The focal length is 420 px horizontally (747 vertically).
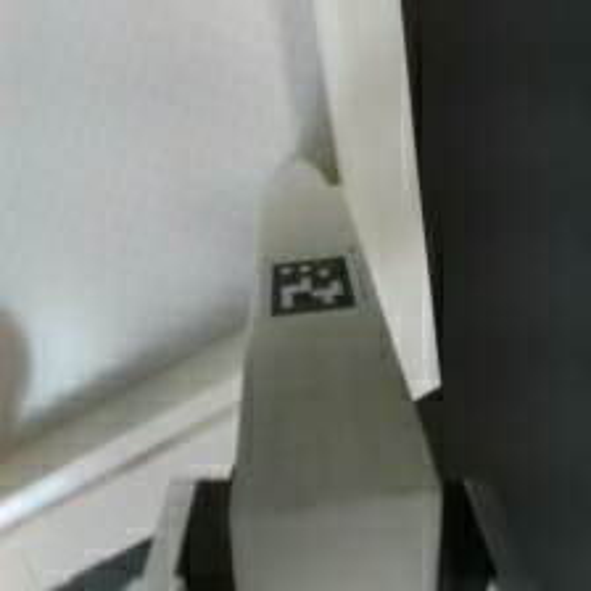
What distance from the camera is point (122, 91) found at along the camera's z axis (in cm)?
17.1

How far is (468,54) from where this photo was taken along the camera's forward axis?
17.5cm

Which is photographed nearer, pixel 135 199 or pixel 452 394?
pixel 135 199

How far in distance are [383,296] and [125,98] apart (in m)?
0.115

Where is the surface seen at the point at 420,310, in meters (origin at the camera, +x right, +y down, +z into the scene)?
(0.049, 0.004, 0.170)

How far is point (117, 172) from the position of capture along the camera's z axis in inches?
6.98

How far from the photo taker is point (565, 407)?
0.695 ft

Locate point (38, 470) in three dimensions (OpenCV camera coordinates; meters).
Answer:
(-0.114, 0.044, 0.182)

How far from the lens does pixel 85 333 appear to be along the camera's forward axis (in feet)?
0.629

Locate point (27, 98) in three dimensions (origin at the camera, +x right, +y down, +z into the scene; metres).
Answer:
(-0.111, -0.044, 0.170)

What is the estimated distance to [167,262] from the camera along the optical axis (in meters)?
0.187

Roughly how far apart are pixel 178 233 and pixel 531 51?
157mm

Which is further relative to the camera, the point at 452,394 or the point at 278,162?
the point at 452,394

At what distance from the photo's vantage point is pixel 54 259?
18.4 centimetres

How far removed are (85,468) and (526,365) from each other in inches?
8.09

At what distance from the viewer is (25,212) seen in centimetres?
17.9

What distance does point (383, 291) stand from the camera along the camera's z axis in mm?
168

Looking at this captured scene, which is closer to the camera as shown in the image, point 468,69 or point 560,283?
point 468,69

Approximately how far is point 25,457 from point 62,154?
8.3 cm

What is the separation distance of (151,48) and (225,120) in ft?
0.106

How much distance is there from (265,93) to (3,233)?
119mm
